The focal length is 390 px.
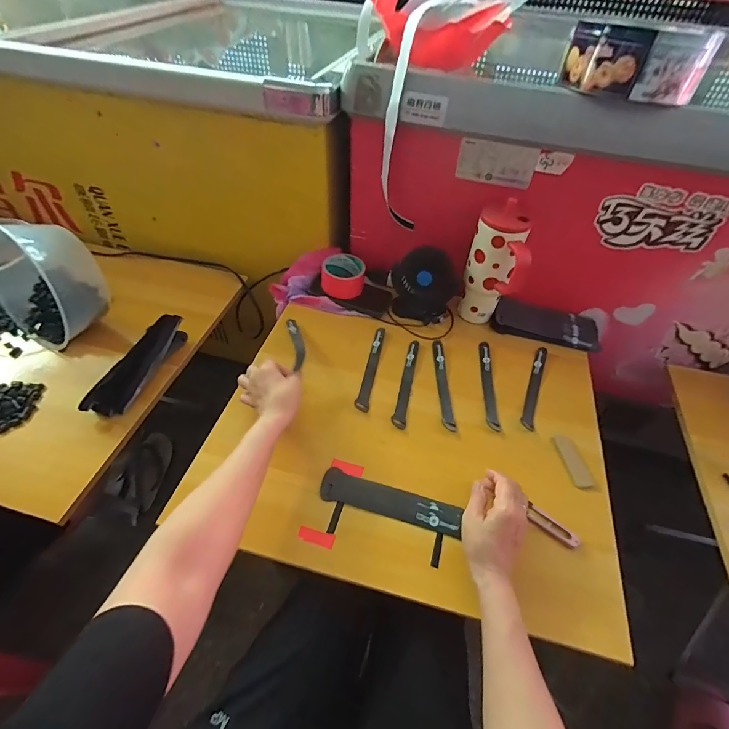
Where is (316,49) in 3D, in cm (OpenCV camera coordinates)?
(-24.0, -159.6, 202.0)

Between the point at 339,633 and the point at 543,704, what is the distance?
235mm

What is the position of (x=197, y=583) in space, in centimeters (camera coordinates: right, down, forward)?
(-15.6, 20.4, 36.5)

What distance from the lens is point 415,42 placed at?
23.26 inches

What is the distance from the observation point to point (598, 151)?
59.6cm

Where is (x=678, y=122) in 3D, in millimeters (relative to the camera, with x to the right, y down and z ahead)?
(432, -333, 538)

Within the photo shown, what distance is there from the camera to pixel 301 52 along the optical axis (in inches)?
80.14

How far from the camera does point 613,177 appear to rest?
0.614 m

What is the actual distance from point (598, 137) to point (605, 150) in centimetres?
2.3

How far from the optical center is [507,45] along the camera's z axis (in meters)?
1.896

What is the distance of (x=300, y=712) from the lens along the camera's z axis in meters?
0.440

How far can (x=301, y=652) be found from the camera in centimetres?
47.3

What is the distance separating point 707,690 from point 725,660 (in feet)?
0.280

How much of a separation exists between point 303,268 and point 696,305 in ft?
2.494

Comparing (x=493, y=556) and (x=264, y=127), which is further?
(x=264, y=127)

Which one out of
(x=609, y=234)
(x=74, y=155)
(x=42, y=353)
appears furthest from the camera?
(x=74, y=155)

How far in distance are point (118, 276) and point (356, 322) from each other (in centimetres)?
53.3

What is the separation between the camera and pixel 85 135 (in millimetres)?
1002

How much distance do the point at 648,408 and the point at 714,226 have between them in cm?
55.4

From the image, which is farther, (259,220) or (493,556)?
(259,220)

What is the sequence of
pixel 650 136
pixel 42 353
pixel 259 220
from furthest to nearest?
pixel 259 220, pixel 42 353, pixel 650 136

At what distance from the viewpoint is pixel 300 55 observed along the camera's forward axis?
2051mm
